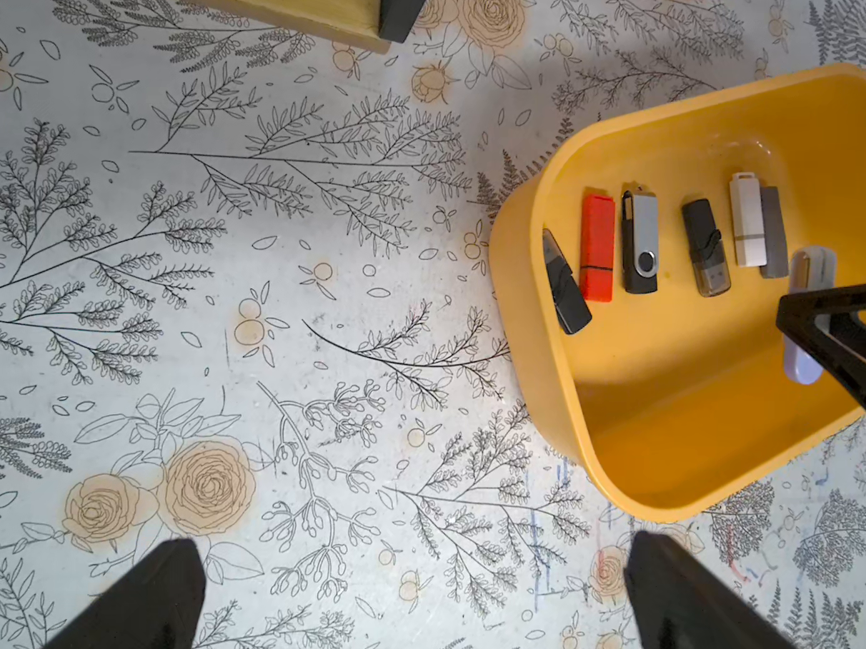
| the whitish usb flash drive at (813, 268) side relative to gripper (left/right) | right |
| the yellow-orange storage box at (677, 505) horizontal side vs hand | right |
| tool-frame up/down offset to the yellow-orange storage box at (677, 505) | 8.6 cm down |
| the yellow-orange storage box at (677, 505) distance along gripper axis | 8.3 cm |
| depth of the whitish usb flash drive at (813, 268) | 23.0 cm |
